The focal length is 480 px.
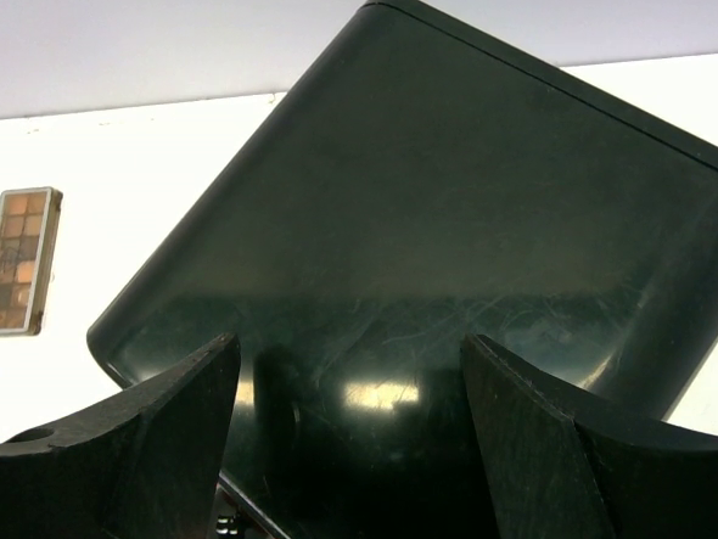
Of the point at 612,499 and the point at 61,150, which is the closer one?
the point at 612,499

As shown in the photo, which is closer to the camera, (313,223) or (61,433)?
(61,433)

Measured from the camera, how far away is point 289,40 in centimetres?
36.0

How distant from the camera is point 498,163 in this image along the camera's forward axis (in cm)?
17.1

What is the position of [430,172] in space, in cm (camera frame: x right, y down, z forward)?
(2.6, -3.5, 17.4)

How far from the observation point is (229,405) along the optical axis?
0.137 meters

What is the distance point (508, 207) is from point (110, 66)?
1.203 ft

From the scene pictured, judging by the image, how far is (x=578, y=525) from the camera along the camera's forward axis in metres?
0.075

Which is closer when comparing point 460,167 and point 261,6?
point 460,167

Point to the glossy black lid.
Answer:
(448,220)

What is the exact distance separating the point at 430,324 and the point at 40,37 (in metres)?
0.385

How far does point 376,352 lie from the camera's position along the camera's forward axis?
15.9 cm

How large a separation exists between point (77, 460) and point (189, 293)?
0.117 m

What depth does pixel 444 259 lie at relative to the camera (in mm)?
165

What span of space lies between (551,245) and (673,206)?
0.042m

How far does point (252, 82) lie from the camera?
1.325ft

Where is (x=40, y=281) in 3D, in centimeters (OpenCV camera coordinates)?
(-26.3, 1.0, 39.1)

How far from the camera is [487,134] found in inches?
6.87
